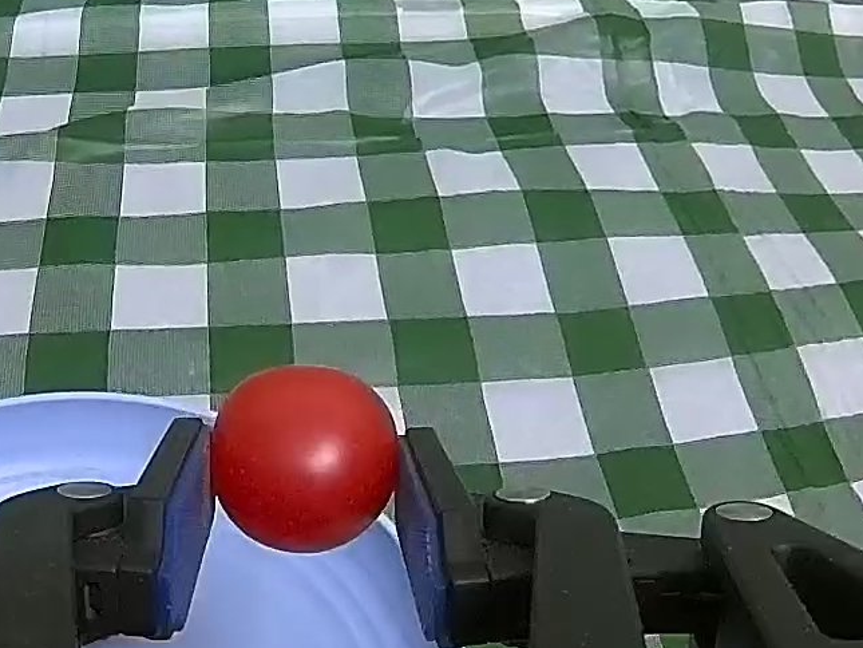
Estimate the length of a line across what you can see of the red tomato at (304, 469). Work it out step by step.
Actual size: about 2.5 cm
Edges: (304, 366), (304, 552)
Apparent size = 552 - 366 = 186 px
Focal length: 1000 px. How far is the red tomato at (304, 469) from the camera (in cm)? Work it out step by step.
Distance from the camera = focal length * actual size / apparent size = 1000 * 2.5 / 186 = 13.4 cm
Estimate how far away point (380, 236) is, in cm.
37.8
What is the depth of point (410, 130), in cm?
42.5
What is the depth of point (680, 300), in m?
0.357
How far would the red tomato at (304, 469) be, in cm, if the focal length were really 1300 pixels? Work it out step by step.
Distance from the camera = focal length * actual size / apparent size = 1300 * 2.5 / 186 = 17.5 cm
